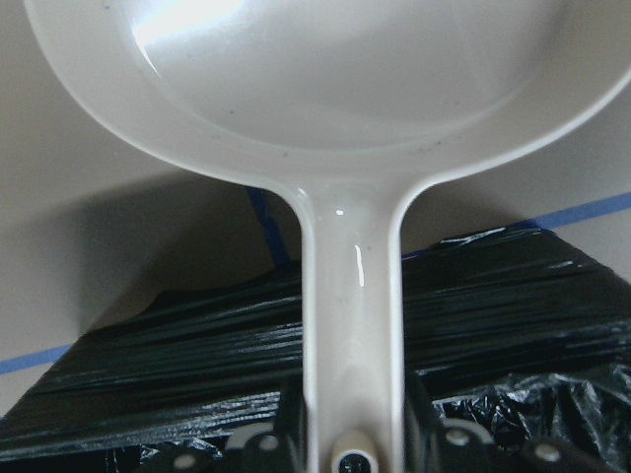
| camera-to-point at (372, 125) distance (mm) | 192 |
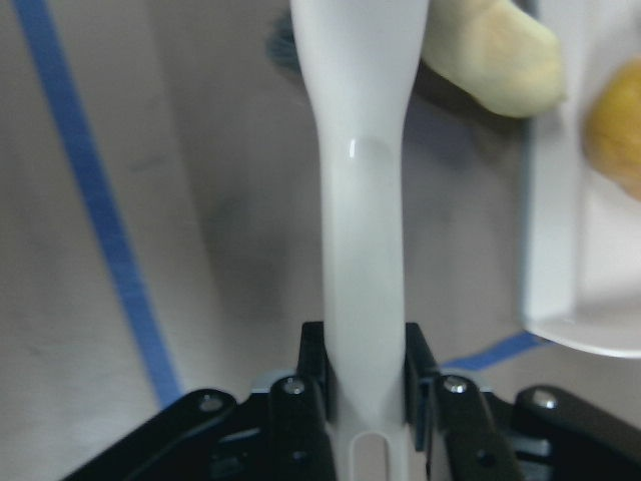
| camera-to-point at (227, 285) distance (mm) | 184 |
